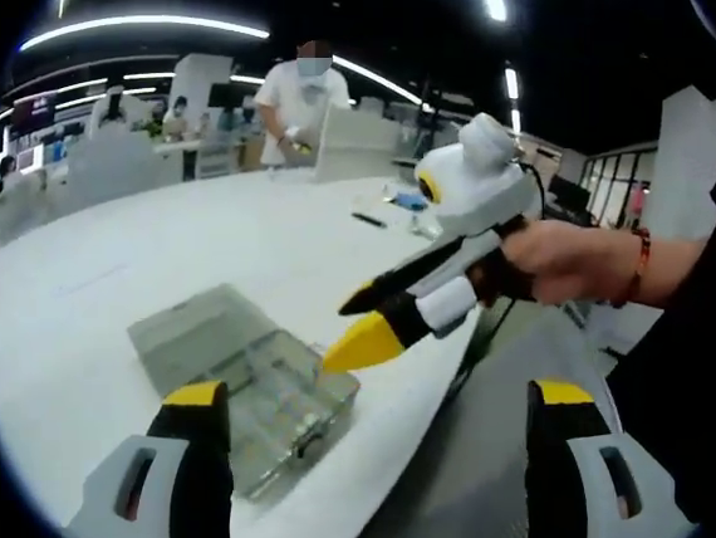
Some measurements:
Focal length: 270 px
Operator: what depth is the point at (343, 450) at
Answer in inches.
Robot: 8.6
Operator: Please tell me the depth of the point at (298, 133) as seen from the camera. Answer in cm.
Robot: 129.9
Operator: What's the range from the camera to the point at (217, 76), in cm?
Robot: 335.0
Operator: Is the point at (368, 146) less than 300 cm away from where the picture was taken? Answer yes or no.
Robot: Yes
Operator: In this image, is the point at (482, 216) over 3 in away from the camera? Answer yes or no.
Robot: Yes
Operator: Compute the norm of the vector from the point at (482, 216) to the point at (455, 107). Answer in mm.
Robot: 5241
